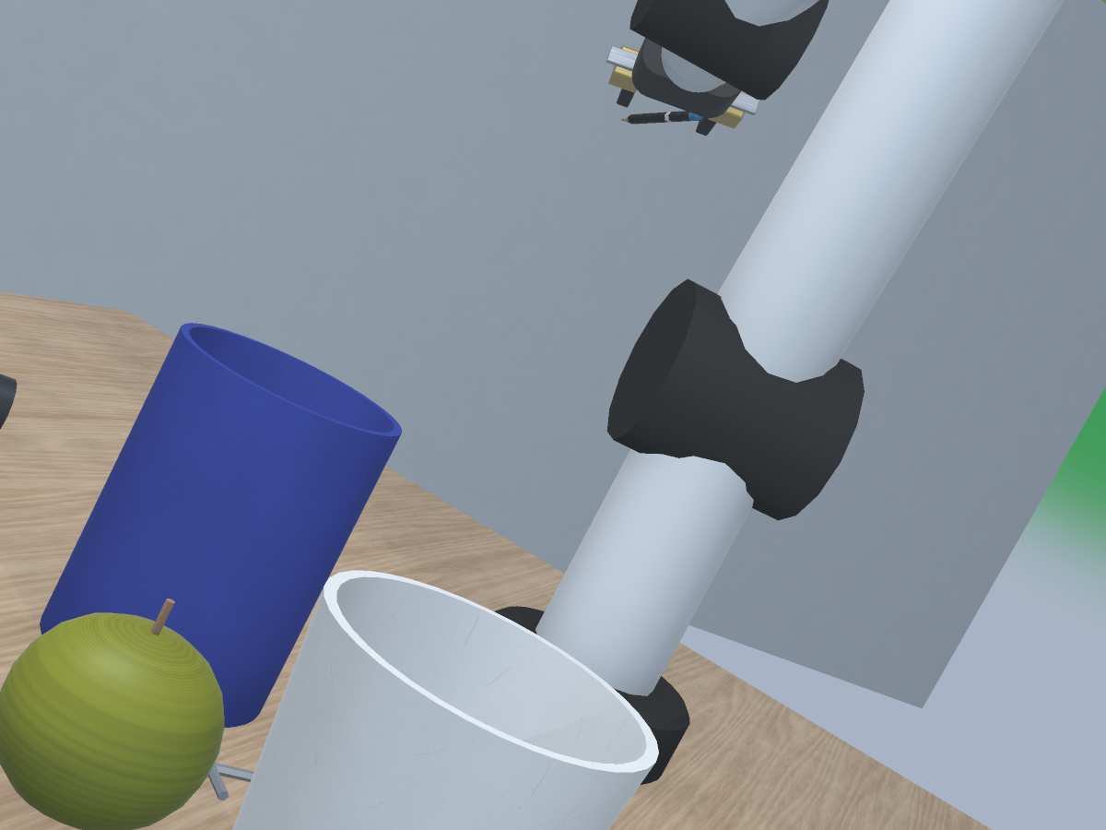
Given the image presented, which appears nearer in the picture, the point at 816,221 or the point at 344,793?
the point at 344,793

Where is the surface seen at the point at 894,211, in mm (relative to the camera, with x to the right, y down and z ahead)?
(139, -83, 611)

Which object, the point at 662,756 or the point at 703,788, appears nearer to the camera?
the point at 662,756

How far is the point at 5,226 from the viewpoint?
3.810 meters

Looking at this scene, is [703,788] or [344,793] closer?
[344,793]

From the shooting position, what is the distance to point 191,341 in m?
0.496

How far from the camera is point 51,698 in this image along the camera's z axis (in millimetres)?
387

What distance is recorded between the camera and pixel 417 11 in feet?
13.334

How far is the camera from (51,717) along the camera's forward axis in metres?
0.385

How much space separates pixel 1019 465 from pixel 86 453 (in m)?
5.242

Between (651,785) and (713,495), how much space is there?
0.137 meters

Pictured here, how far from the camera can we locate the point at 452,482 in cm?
460.1

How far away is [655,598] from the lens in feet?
2.132

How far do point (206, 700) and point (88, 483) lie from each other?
12.05 inches

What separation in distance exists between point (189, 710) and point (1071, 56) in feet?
16.909

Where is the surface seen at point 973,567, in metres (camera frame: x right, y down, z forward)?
(1.587, 0.575, 5.664)

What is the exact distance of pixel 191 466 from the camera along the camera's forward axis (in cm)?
48.6
